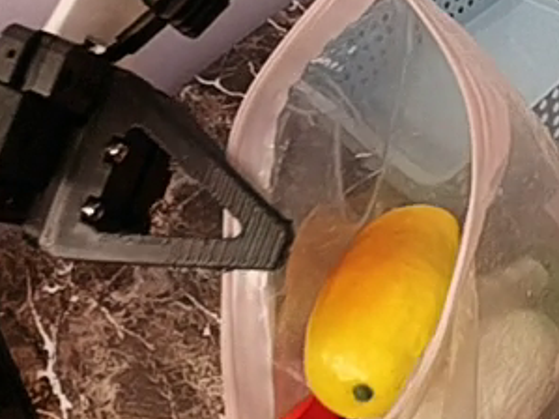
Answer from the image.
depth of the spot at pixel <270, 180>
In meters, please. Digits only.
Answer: 0.212
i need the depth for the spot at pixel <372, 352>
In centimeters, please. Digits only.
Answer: 21.6
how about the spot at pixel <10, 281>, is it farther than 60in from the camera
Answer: no
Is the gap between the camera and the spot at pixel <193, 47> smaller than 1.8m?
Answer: yes
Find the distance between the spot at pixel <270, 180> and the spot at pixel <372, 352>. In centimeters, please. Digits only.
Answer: 6.8
